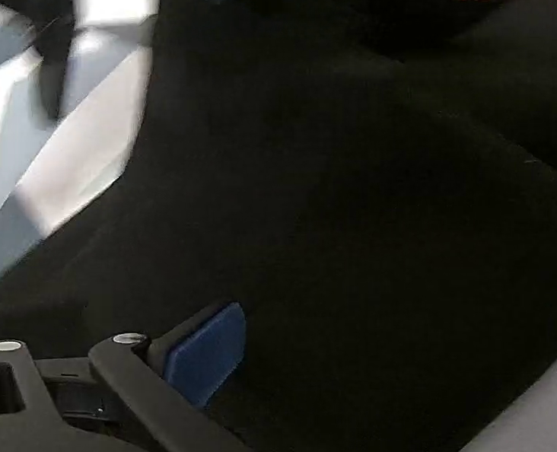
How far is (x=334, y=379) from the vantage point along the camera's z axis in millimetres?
173

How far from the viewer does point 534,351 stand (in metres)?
0.161

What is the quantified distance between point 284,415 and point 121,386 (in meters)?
0.089

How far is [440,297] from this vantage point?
7.04 inches

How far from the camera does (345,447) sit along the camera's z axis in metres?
0.159

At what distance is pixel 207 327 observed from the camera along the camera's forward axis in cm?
12.4

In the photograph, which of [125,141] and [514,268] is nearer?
[514,268]

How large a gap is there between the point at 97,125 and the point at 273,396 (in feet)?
0.664

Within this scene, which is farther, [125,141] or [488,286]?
[125,141]

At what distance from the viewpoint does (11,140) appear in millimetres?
329

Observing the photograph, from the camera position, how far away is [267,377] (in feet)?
0.585

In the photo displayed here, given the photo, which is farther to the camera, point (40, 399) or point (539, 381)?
point (539, 381)

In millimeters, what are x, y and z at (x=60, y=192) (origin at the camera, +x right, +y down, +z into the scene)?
(-115, -15, 280)

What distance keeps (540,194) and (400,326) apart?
0.224ft

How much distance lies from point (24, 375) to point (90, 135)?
239 mm

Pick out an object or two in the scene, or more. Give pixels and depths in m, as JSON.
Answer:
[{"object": "black garment", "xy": [405, 145], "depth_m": 0.198}]

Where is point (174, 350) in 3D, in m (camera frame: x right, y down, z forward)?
(-0.021, 0.025, 0.110)

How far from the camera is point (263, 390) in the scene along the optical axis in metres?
0.175
